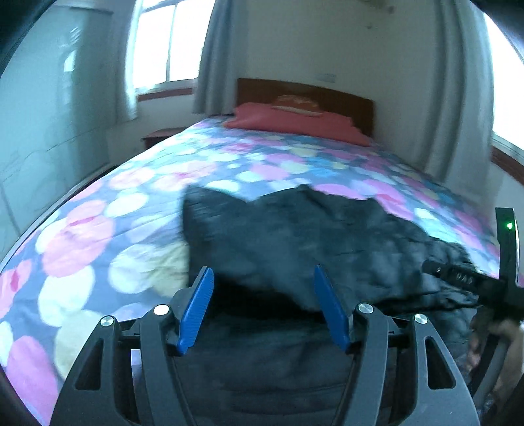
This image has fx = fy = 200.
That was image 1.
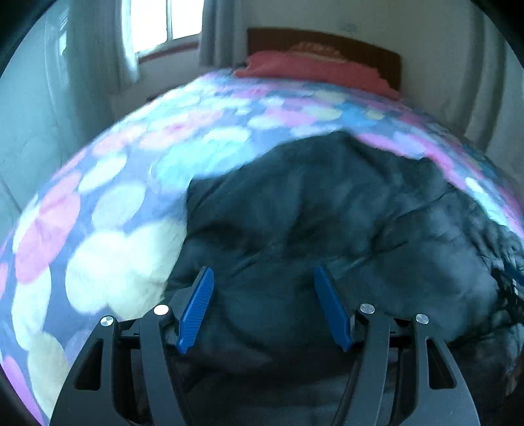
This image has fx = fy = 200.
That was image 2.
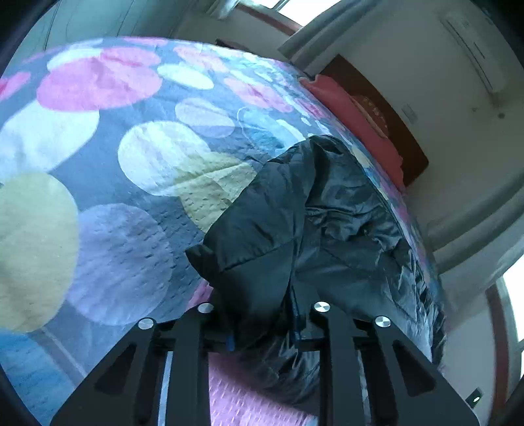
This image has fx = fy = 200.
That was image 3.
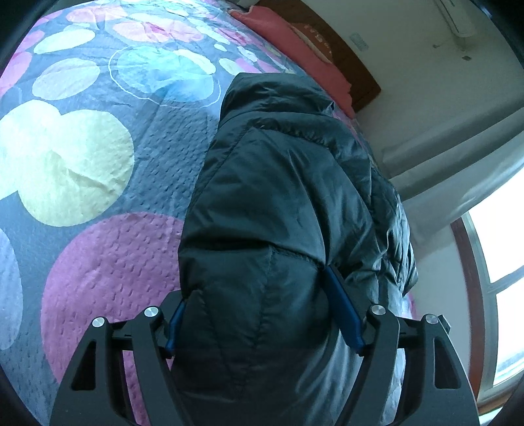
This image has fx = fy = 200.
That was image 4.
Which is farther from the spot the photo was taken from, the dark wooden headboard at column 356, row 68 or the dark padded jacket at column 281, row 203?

The dark wooden headboard.

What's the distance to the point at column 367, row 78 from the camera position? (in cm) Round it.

About 116 cm.

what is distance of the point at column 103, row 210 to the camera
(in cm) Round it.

About 10 cm.

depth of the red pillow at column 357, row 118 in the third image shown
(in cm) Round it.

About 103 cm.

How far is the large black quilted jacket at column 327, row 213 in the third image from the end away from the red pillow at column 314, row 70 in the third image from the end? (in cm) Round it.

About 112 cm.

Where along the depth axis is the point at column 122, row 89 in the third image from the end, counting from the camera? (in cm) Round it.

About 133 cm.

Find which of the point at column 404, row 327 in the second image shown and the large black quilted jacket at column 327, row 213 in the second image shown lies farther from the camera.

The large black quilted jacket at column 327, row 213 in the second image shown.

